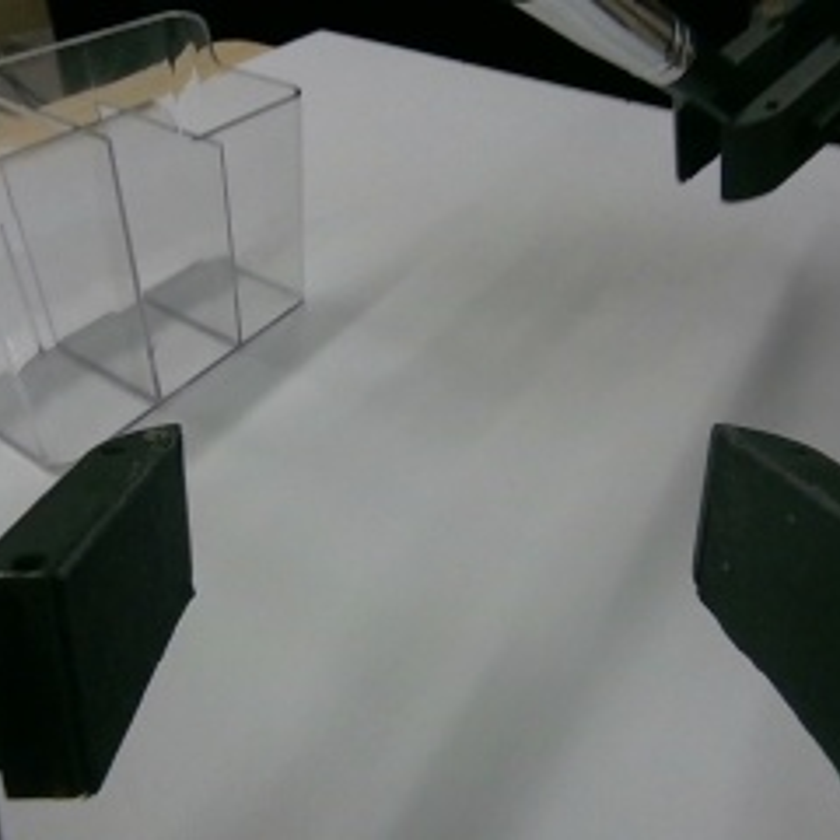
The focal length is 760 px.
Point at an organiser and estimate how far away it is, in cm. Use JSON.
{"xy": [78, 173], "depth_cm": 19.8}
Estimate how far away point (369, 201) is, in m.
0.39
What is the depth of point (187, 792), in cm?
17.3
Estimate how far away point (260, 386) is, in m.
0.28
